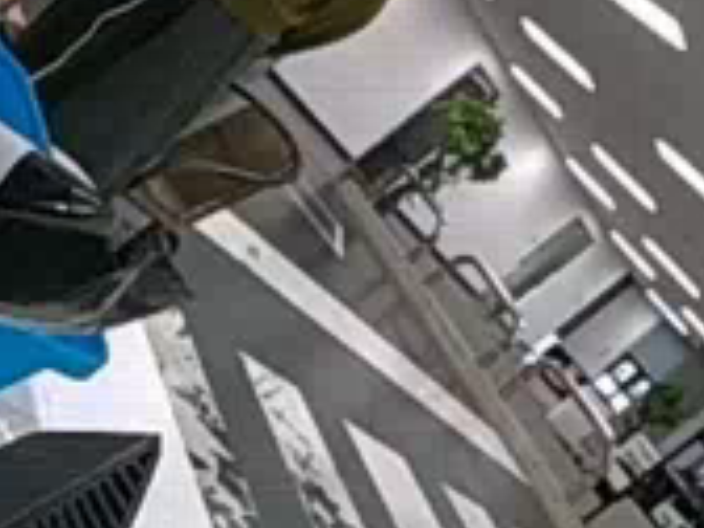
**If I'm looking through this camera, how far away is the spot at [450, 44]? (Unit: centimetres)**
751.0 cm

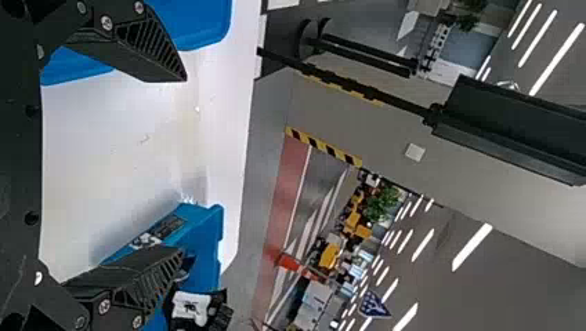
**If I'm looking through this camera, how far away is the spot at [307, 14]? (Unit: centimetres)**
233.3 cm

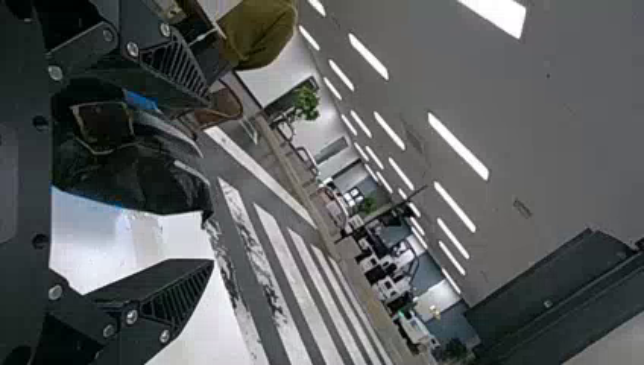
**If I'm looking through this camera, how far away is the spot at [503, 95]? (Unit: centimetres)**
302.1 cm

